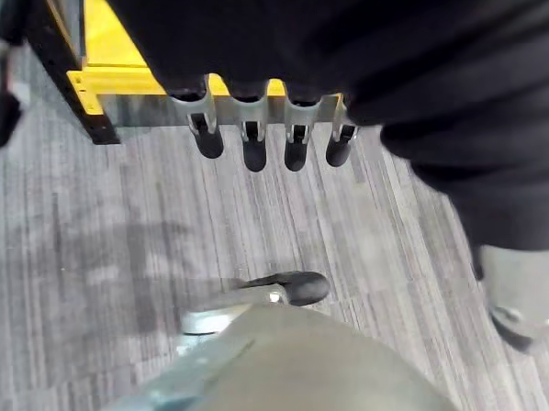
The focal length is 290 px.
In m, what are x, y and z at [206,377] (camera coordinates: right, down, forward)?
(-0.032, 0.080, 0.131)

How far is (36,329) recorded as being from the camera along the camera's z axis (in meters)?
0.48

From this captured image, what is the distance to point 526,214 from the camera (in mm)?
83

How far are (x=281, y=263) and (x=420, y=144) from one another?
0.56 metres

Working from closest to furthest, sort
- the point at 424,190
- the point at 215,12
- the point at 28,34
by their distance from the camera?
the point at 215,12
the point at 28,34
the point at 424,190

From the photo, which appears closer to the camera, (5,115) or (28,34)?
(5,115)

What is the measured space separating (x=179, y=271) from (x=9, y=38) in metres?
0.45

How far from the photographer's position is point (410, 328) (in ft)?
2.15

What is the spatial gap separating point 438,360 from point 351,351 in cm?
66.7

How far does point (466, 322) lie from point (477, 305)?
62 mm

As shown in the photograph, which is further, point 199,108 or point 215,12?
point 199,108

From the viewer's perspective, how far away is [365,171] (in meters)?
0.75

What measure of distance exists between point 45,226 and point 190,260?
259 millimetres

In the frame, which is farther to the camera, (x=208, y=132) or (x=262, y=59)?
(x=208, y=132)

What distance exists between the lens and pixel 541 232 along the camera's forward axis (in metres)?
0.09

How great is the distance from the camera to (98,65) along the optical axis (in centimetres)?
43.8

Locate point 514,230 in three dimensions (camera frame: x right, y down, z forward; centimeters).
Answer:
(7.6, 0.8, 8.8)

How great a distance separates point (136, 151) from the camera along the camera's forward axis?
608 millimetres

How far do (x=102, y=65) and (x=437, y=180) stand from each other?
501 millimetres

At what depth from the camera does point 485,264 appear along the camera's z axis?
0.348 feet

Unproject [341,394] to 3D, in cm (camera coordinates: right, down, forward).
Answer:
(3.0, 8.5, 12.3)

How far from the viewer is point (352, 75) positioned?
0.07 metres

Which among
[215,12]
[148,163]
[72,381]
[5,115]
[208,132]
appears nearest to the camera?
[215,12]
